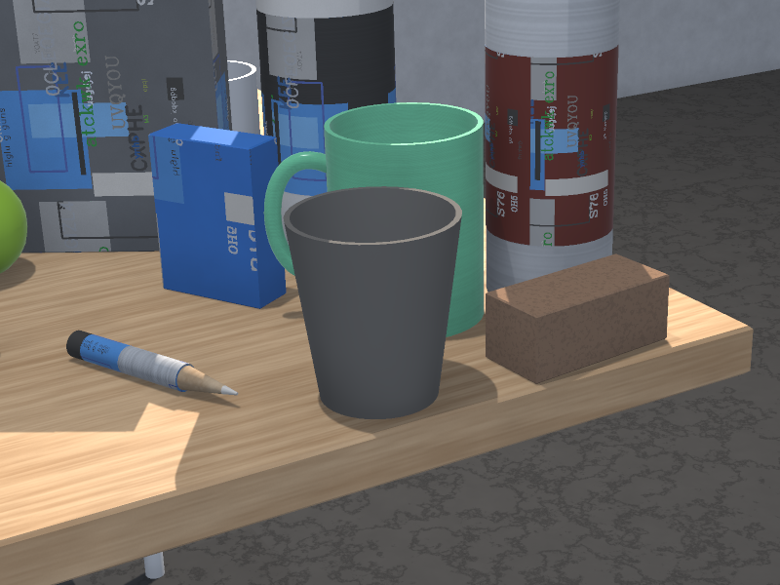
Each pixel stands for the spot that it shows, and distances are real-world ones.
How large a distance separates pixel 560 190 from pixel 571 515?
1.496 meters

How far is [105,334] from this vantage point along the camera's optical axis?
823mm

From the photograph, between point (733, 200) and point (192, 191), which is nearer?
point (192, 191)

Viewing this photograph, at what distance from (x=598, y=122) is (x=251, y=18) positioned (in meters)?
3.201

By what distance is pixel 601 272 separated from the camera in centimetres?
78.5

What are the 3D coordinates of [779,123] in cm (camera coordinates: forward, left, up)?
(427.2, -116.6, 50.6)

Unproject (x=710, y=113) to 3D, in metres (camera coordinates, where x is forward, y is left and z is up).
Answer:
(4.396, -0.987, 0.551)

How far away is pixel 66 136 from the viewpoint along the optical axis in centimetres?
92.1

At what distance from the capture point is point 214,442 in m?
0.697

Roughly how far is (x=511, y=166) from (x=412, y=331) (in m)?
0.161

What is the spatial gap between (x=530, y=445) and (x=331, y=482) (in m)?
1.787

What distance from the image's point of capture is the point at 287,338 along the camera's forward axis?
2.658 ft

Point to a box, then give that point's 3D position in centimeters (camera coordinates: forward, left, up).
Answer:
(575, 317), at (74.7, -9.7, -1.3)

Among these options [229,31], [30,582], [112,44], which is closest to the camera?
[30,582]

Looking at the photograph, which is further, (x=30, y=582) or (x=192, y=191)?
(x=192, y=191)

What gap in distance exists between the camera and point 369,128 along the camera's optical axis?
837 mm

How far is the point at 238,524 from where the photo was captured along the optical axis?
676mm

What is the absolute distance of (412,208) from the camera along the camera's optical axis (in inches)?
29.17
